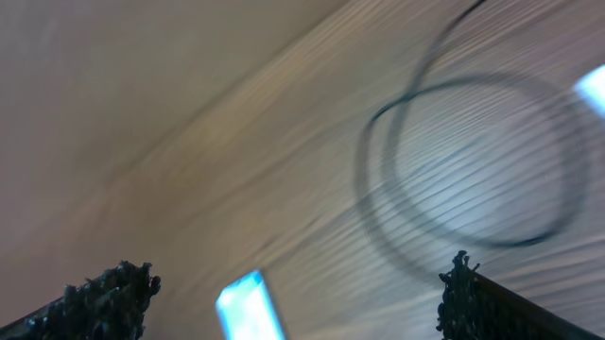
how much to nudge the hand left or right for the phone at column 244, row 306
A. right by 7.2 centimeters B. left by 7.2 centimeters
B.
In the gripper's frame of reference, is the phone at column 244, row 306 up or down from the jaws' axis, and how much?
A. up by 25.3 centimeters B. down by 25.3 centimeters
B.
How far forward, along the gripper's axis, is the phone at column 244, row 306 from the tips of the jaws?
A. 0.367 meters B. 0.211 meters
B.
